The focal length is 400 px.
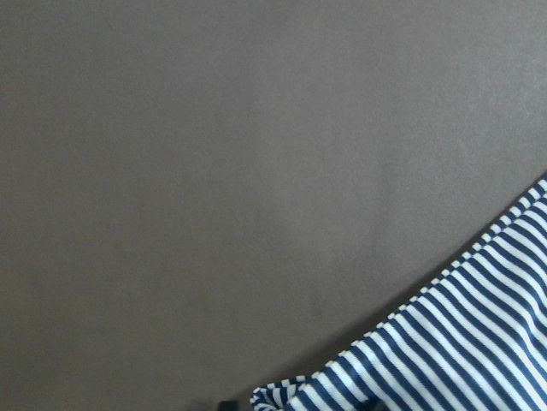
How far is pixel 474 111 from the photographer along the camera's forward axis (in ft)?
0.59

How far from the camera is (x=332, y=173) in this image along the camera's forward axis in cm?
17.3

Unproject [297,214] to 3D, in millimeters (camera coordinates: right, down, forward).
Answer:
(10, 3, 170)

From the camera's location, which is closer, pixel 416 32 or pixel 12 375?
pixel 12 375

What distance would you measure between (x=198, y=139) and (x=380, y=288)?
101mm

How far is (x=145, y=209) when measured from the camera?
0.17 metres

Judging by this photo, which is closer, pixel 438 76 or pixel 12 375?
pixel 12 375

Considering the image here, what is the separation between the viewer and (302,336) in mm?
166

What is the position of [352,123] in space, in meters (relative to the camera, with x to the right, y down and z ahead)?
(0.035, -0.037, 0.175)

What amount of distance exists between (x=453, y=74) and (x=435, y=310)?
0.10 meters

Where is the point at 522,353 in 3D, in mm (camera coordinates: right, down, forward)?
(99, 58, 157)

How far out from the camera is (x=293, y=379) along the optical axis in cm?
16.2

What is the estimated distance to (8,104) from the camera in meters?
0.17

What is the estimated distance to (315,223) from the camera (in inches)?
6.71

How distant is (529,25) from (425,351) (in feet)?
0.52

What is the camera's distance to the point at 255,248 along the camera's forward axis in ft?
0.55

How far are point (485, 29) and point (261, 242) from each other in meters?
0.14

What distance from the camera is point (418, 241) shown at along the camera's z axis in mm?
172

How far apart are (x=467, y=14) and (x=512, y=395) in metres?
0.17

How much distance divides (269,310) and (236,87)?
3.80 inches
